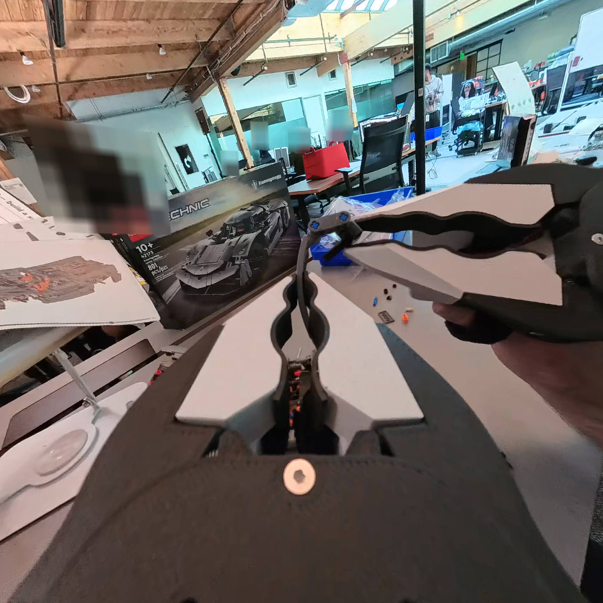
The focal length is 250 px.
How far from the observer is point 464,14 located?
472.4cm

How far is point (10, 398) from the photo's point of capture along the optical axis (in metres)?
1.781

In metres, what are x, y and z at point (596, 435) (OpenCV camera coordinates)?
(0.207, 0.094, 0.177)

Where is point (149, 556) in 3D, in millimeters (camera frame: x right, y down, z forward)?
(-24, 40, 40)

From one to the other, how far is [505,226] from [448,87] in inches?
266.55

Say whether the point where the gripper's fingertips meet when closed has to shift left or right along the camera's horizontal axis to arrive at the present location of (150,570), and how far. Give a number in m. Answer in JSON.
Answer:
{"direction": "left", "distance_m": 0.023}

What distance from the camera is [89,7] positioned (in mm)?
3581

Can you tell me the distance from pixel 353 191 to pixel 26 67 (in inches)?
237.76

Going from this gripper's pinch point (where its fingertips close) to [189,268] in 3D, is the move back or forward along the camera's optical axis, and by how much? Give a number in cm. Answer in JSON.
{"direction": "forward", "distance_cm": 40.0}

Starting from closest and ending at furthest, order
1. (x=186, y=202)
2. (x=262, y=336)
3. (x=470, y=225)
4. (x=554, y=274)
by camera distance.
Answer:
1. (x=262, y=336)
2. (x=554, y=274)
3. (x=470, y=225)
4. (x=186, y=202)

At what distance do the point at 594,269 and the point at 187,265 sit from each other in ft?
1.897

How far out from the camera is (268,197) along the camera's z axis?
2.014ft

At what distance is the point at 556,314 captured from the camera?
11.2 centimetres

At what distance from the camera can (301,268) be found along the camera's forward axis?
0.131 meters

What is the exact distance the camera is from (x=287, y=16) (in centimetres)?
352.4

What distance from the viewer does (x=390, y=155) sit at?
2278 mm

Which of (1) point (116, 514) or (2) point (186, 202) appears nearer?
(1) point (116, 514)

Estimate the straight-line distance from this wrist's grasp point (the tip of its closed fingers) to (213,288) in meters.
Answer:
0.491

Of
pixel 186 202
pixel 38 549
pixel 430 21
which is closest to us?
pixel 38 549

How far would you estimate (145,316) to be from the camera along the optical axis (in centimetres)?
38.5

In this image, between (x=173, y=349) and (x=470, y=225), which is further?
(x=173, y=349)

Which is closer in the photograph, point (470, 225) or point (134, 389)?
point (470, 225)

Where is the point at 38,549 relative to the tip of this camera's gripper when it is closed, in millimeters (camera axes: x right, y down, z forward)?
(-281, 281, 119)

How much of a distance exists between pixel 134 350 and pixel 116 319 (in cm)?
25.9

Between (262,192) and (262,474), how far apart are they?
631mm

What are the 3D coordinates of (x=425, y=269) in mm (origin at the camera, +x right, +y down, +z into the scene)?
(62, -16, 126)

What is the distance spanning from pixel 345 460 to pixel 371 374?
28mm
